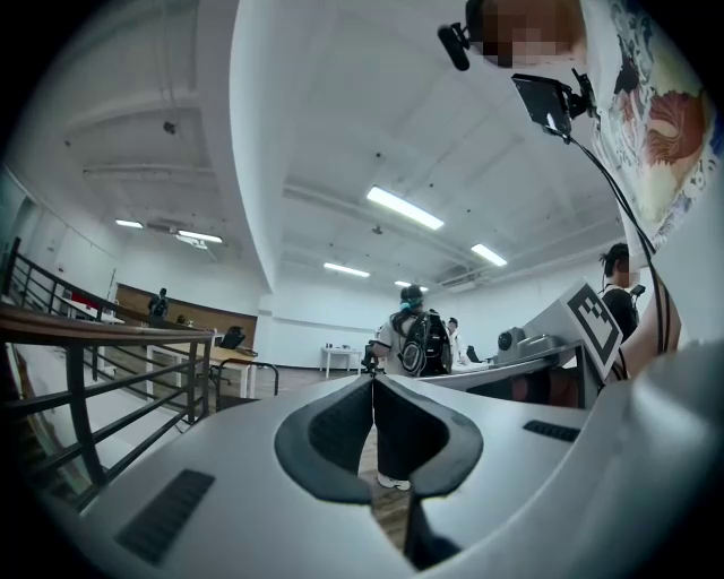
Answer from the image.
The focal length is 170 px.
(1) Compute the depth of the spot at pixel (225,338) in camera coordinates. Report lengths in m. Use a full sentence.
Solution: The image puts the spot at pixel (225,338) at a depth of 2.13 m.
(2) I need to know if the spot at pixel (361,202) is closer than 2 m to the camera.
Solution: No.
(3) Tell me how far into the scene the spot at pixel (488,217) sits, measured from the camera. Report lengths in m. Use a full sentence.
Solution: The estimated depth of the spot at pixel (488,217) from the camera is 3.12 m.
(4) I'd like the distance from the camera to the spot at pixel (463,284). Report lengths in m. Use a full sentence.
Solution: The camera is separated from the spot at pixel (463,284) by 4.91 m.
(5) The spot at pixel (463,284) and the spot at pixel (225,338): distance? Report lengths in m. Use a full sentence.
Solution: In the real scene, the spot at pixel (463,284) and the spot at pixel (225,338) are separated by 5.87 m, point to point.
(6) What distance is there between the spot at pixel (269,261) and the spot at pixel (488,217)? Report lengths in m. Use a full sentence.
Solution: The spot at pixel (488,217) lies at a distance from the spot at pixel (269,261) of about 4.69 m.
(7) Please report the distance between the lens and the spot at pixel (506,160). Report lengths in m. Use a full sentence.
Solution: Relative to the camera, the spot at pixel (506,160) sits at a depth of 1.86 m.
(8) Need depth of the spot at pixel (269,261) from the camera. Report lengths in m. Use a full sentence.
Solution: The range from the camera to the spot at pixel (269,261) is 3.18 m.
